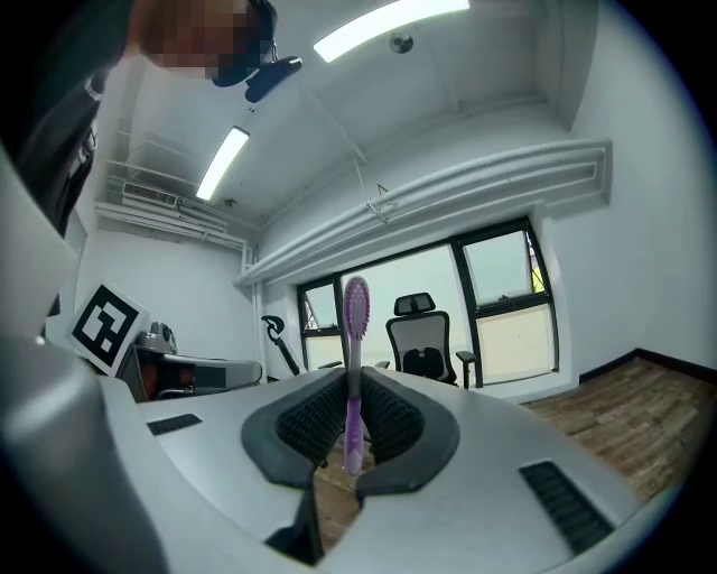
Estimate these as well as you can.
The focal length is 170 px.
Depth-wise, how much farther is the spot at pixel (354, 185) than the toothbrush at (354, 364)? Roughly 1.96 m
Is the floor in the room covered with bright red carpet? No, the floor has a brown wood look rather than red carpet.
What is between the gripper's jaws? The gripper is holding a purple toothbrush.
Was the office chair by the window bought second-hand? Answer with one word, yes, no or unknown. Unknown
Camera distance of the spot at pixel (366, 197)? Roughly 1.94 m
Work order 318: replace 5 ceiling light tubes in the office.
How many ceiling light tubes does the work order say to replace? The work order says to replace 5 ceiling light tubes.
